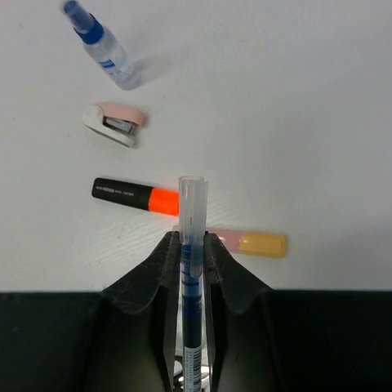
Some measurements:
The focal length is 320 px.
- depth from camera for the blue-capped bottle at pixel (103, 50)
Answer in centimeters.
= 30.9
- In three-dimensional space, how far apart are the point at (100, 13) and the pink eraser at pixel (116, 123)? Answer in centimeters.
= 16.3
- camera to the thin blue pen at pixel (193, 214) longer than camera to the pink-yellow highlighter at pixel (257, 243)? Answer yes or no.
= no
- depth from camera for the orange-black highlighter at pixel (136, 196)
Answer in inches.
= 13.8
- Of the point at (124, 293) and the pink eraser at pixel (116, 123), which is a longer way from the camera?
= pink eraser at pixel (116, 123)
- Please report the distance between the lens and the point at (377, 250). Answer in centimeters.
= 31.7
